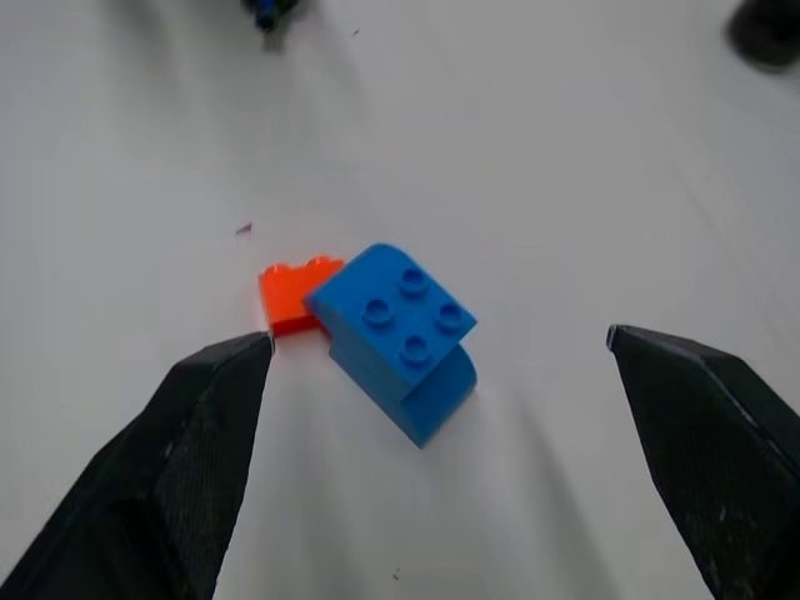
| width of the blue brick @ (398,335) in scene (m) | 0.06 |
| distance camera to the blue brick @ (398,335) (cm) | 15 |
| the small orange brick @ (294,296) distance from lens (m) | 0.18 |
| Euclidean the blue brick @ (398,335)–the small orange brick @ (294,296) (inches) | 2 |
